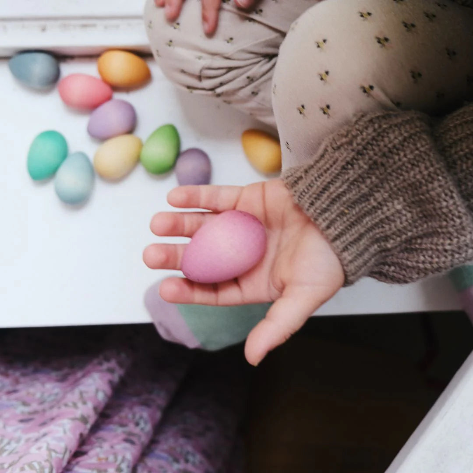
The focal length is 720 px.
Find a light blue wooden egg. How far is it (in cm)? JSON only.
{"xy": [75, 179], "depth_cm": 58.3}
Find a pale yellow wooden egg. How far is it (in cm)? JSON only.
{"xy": [117, 157], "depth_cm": 59.1}
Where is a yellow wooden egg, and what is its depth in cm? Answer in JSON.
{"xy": [123, 69], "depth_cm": 61.5}
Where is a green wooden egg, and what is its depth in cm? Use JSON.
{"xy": [160, 150], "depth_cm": 59.0}
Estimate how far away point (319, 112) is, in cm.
48.2
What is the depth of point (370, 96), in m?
0.468
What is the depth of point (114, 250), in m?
0.584
